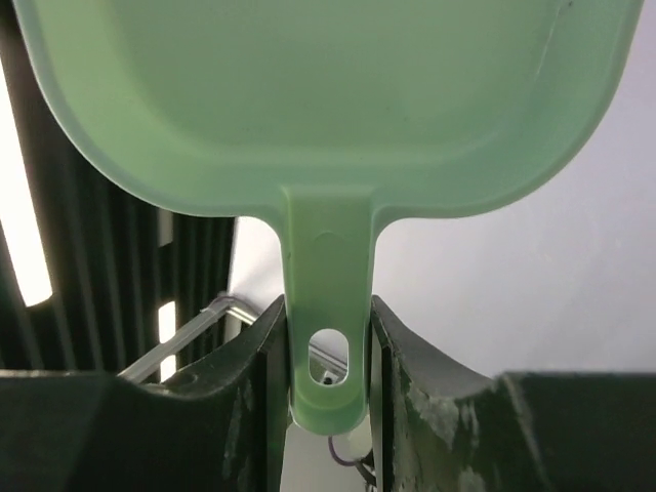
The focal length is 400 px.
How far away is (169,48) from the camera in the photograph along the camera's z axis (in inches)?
4.30

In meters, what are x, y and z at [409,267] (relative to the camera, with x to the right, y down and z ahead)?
(0.154, 0.033, 0.800)

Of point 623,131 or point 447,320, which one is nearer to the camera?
point 623,131

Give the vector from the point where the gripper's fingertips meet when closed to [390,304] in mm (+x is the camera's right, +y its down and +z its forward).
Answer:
(127, 98, 717)

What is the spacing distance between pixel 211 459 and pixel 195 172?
7.8 cm

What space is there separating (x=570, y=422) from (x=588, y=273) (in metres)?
0.726

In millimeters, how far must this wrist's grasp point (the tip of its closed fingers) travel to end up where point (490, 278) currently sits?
647

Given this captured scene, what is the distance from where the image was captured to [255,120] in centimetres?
11.5

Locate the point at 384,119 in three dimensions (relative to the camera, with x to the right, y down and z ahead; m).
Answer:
(0.015, -0.038, 0.116)

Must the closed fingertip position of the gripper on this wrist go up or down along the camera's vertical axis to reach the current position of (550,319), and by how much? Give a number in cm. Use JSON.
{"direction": "down", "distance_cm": 10.3}

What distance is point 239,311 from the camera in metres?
0.991

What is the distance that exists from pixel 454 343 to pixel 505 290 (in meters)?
0.173

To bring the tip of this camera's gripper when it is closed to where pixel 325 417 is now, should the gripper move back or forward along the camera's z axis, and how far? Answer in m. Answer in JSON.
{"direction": "back", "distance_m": 0.020}

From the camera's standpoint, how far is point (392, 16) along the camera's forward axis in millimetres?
107

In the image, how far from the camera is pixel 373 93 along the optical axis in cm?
11.4

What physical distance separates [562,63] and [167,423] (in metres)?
0.119

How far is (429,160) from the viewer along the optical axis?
0.117 m

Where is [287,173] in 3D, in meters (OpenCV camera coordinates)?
(-0.013, -0.022, 0.114)

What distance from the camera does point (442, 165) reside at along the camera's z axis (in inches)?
4.54

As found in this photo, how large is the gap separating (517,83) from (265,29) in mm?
71

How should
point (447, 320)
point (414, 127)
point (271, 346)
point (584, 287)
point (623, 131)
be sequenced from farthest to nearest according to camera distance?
1. point (447, 320)
2. point (584, 287)
3. point (623, 131)
4. point (414, 127)
5. point (271, 346)

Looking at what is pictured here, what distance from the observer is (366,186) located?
10.9 cm

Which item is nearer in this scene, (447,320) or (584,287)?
(584,287)

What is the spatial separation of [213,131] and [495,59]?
0.269 feet

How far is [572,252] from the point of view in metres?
0.638

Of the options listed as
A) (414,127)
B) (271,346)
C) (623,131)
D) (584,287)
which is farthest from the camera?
(584,287)

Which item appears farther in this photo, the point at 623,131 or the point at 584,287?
the point at 584,287
